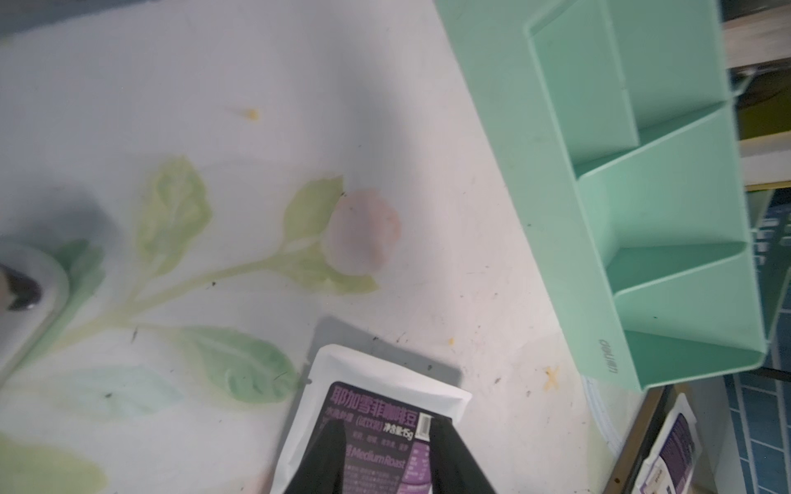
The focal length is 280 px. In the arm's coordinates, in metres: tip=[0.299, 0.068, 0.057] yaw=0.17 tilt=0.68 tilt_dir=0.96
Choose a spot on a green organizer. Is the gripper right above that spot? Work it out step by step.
Green organizer: pixel (597, 81)
Where the gripper would land: (338, 371)
Gap right in the picture ≈ 0.125 m
Gap up in the picture ≈ 0.142 m
Picture right, in the arm's axes = (cos(yaw), sin(yaw)) = (cos(0.17), sin(0.17)) = (0.986, 0.169)
Picture up, in the arm's axes = (-sin(yaw), cos(yaw)) = (-0.169, 0.986)
Move = gap right × picture right + gap up × picture up = 0.125 × (0.986, 0.169) + 0.142 × (-0.169, 0.986) = (0.099, 0.161) m
New position = tip + move = (0.299, 0.068) + (0.099, 0.161) = (0.398, 0.229) m
Length of the move = √(0.099² + 0.161²) = 0.189 m
Lined up (within 0.02 m)? 0.189 ≥ 0.02, so no
